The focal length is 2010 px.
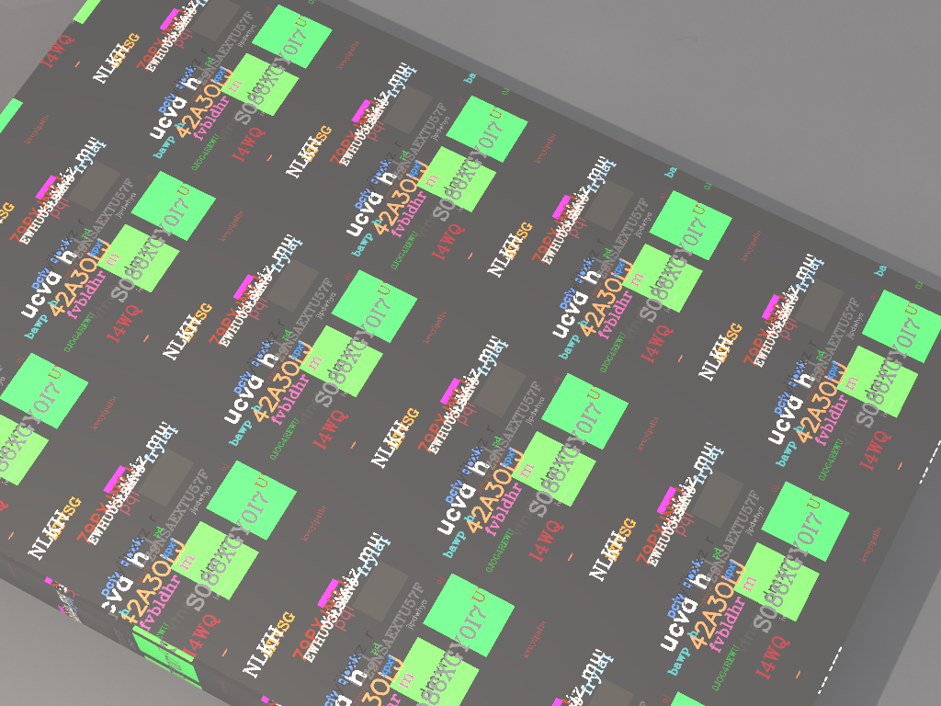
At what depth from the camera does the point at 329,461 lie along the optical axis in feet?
1.56

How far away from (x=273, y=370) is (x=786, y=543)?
12.9 cm

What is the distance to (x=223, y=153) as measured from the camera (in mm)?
512

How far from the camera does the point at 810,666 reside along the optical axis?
1.499 ft

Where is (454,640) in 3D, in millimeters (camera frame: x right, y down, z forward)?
(-4, 65, 458)

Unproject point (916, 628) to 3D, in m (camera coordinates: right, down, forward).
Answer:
(0.108, 0.067, 0.486)

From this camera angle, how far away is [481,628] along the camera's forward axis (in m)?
0.46

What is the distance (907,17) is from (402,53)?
0.14 meters

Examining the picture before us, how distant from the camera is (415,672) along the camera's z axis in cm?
45.5

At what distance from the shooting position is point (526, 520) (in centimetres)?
47.1

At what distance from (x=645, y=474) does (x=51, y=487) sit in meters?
0.14

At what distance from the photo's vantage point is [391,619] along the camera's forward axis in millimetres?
460

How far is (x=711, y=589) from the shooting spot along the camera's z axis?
464 mm

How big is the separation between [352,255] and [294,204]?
0.068ft

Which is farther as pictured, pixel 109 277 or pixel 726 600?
pixel 109 277

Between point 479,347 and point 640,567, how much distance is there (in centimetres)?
6.7

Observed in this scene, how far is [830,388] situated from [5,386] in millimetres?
199

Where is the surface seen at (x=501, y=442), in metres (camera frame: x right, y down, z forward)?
(0.007, 0.021, 0.479)

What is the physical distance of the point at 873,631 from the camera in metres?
0.48

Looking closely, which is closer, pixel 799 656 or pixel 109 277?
pixel 799 656
